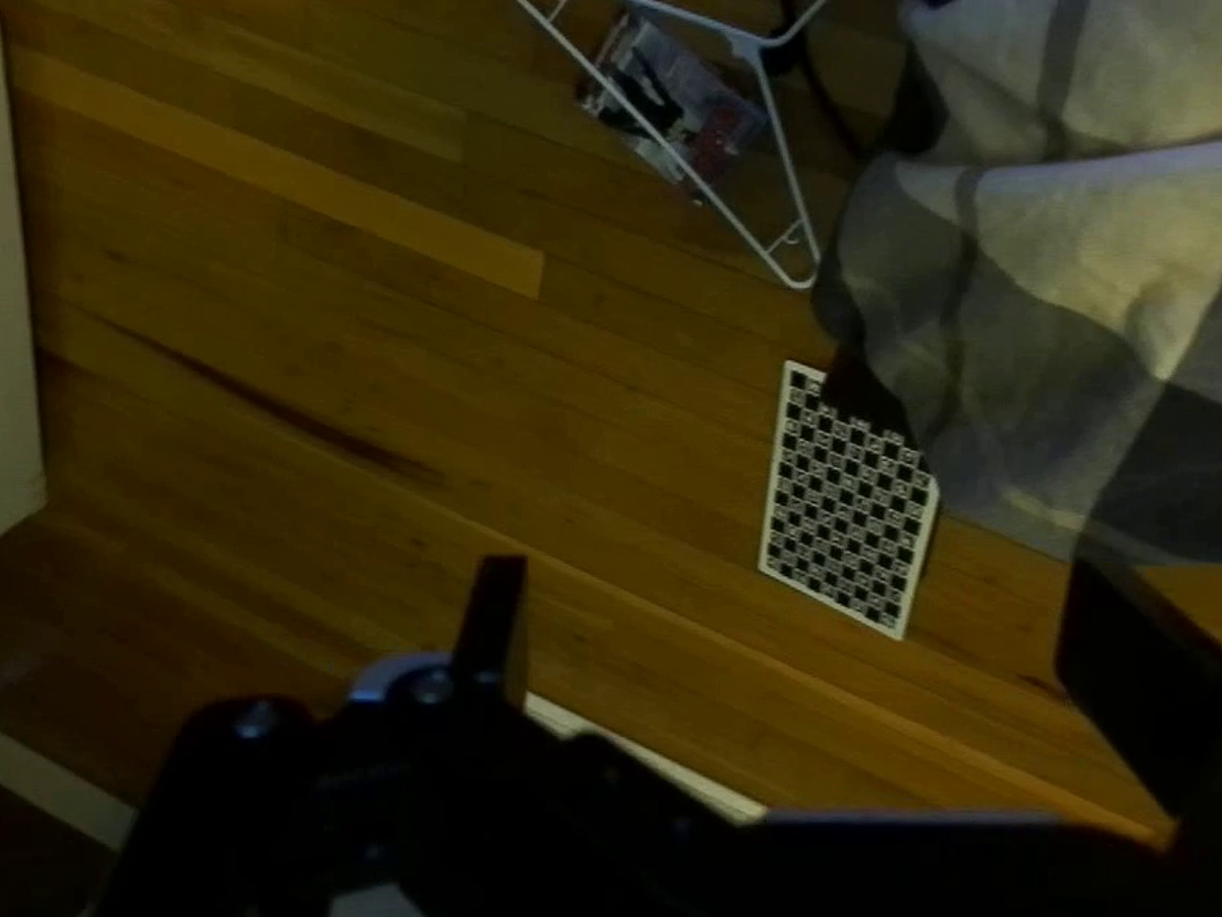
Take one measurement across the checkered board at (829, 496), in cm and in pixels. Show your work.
True size ≈ 19.4 cm
Opposite edges: (769, 482), (931, 520)
Apparent size = √((931 − 769)² + (520 − 482)²) = 166 px
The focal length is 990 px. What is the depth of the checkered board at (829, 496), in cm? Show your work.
Distance = focal length × true size / apparent size = 990 × 19.4 / 166 = 115.7 cm
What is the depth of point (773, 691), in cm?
139.0
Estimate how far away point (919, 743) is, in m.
1.334
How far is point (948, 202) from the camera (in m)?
0.307
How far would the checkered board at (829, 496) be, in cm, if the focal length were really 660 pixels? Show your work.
Distance = focal length × true size / apparent size = 660 × 19.4 / 166 = 77.1 cm
